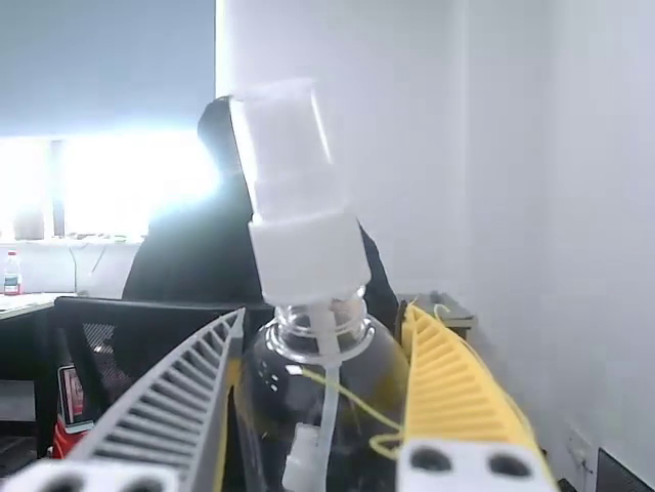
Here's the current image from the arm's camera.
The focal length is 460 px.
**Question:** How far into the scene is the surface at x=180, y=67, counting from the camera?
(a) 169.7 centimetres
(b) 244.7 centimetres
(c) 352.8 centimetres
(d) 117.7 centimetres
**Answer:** b

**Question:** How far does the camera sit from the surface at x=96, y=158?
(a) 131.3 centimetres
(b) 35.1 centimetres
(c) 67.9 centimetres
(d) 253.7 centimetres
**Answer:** d

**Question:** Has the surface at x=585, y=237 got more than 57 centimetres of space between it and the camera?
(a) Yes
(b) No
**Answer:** a

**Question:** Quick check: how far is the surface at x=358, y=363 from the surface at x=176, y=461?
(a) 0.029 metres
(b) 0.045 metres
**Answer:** b

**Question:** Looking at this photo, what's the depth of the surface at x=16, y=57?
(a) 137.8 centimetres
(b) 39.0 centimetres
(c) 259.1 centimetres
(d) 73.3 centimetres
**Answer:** c

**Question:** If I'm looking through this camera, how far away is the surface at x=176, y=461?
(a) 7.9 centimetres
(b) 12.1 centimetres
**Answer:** a

